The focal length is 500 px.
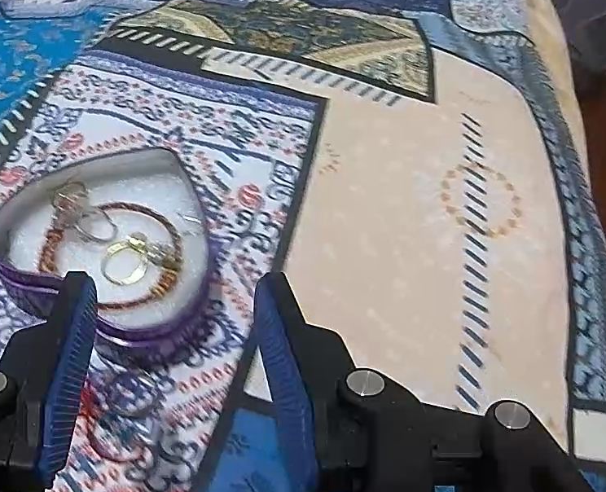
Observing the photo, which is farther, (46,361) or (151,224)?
(151,224)

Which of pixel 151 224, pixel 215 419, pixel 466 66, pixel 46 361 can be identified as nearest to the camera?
pixel 46 361

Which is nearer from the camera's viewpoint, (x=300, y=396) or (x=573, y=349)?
(x=300, y=396)

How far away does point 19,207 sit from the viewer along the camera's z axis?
0.666ft

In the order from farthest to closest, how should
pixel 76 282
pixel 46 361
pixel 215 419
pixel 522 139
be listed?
pixel 522 139 → pixel 215 419 → pixel 76 282 → pixel 46 361

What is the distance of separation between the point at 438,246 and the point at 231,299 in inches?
4.47

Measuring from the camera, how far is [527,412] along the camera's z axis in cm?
8.0

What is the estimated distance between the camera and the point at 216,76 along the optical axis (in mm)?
309

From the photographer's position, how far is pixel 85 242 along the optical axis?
0.21 m

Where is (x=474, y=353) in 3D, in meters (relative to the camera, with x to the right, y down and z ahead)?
(0.084, 0.052, 0.229)

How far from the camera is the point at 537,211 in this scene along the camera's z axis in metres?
0.29

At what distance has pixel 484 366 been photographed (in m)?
0.23

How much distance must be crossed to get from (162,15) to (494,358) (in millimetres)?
334

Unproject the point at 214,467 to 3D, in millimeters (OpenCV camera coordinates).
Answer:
(-29, 85, 178)

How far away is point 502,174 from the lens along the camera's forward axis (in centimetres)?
30.1

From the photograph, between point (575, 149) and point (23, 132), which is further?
point (575, 149)

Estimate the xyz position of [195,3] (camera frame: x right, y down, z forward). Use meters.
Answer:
(-0.087, -0.209, 0.392)

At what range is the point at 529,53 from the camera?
0.47 metres

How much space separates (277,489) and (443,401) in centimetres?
8.3

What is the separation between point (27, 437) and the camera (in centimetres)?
6.6

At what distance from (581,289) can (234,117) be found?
23.4 centimetres

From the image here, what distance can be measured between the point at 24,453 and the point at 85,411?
0.430 ft

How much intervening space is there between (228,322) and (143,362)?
4.1 cm
